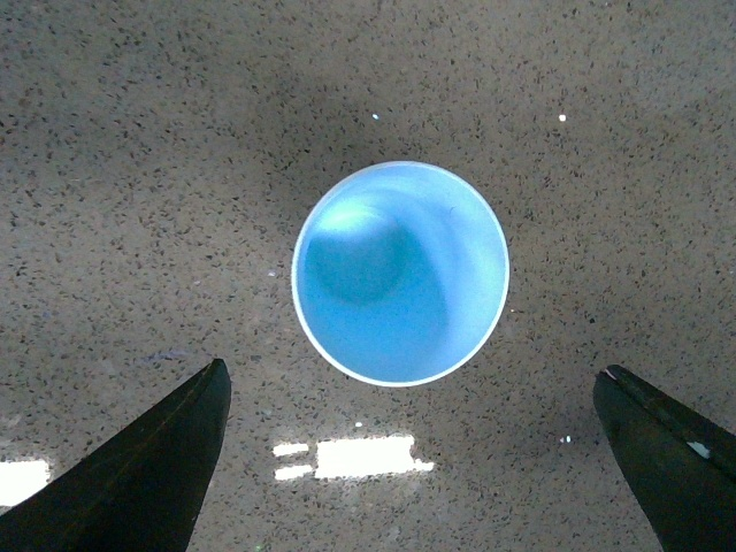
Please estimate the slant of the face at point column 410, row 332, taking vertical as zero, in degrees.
9 degrees.
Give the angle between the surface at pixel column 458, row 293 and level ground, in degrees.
84 degrees.
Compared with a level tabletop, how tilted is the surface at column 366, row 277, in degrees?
2 degrees.
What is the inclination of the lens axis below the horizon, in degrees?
78 degrees.
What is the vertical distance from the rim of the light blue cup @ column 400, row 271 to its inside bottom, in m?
0.085 m.
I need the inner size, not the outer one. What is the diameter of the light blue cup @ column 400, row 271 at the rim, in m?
0.071 m.
